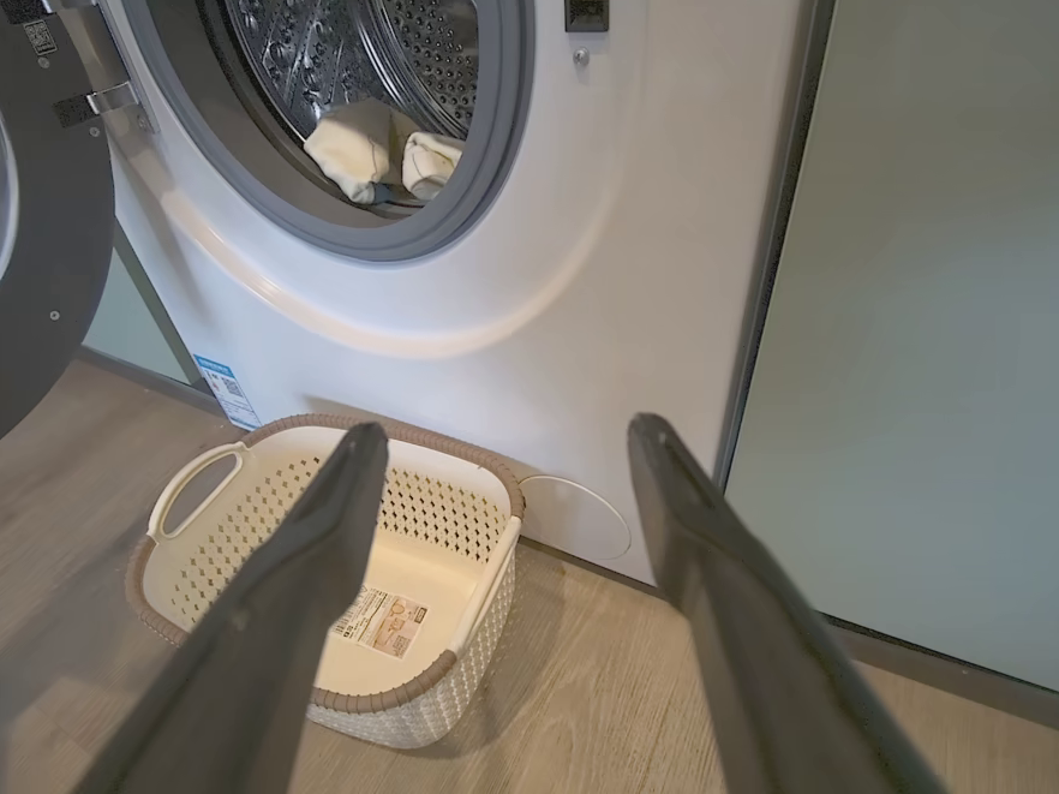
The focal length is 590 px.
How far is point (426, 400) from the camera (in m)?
0.533
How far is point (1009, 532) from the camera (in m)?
0.343
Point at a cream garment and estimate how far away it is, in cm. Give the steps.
Position in the image: (353, 143)
Opposite edges: (331, 110), (402, 181)
Size in pixels = sqrt((402 - 331)**2 + (181 - 110)**2) = 100 px
True size ~ 9.0 cm
Depth = focal length * true size / size in pixels = 590 * 9.0 / 100 = 53.1 cm
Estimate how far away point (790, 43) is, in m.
0.245
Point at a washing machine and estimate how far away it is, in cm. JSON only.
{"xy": [45, 83], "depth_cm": 43.9}
